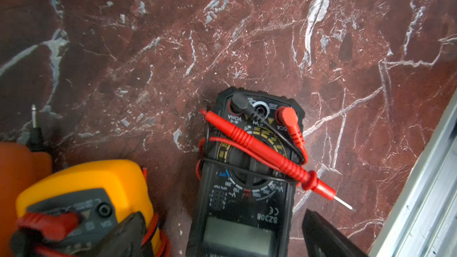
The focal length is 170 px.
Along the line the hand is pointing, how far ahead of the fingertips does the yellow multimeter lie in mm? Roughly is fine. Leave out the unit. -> 7
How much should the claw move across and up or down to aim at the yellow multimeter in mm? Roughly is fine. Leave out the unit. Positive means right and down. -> (-68, -14)
